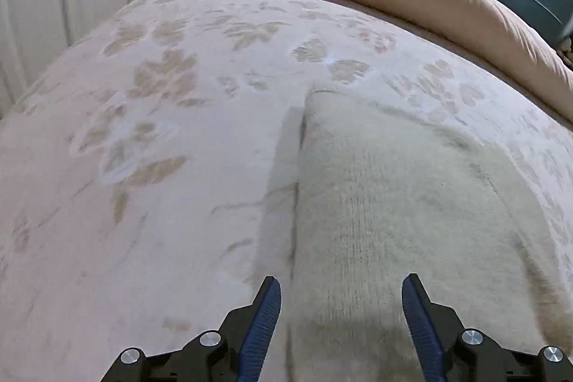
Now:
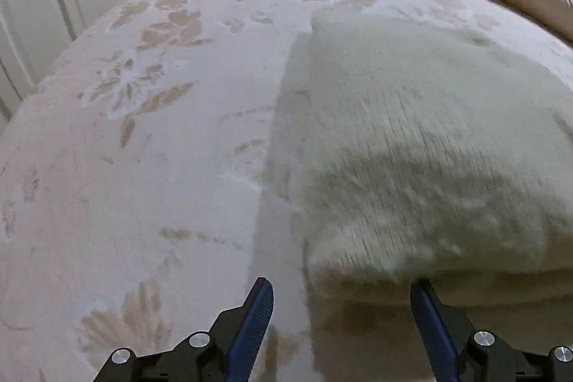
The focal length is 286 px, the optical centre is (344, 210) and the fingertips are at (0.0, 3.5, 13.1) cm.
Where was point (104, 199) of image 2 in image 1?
[100, 278]
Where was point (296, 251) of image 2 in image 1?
[280, 353]
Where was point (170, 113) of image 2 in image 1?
[163, 192]
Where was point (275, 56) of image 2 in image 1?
[266, 138]
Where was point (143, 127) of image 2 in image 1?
[137, 202]
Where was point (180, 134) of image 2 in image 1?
[174, 220]
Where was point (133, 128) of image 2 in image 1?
[126, 202]
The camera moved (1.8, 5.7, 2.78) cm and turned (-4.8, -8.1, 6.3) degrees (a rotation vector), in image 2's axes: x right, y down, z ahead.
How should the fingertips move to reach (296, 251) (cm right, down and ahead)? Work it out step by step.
Match in image 1: (280, 353)
Lens distortion: too large to triangulate
Depth by eye ~ 14.9 cm
Right of the camera = (x - centre x) * depth / focal length = (296 - 344) * 14.9 / 286 = -2.5 cm
Down from the camera = (y - centre y) * depth / focal length = (251 - 210) * 14.9 / 286 = 2.1 cm
Offset = (right, down, depth) - fingertips = (-2.5, 2.1, 14.9) - (0.0, 3.5, 13.1) = (-2.5, -1.4, 1.8) cm
Between the fingers? no
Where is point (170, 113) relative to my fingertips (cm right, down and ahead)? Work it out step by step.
Match in image 1: (163, 192)
Lens distortion: too large to triangulate
Depth by eye ~ 17.8 cm
Right of the camera ~ -13.2 cm
Down from the camera ~ -7.4 cm
Offset = (right, down, depth) - fingertips = (-13.2, -7.4, 17.8) - (0.0, 3.5, 13.1) = (-13.2, -10.9, 4.7) cm
Between the fingers? no
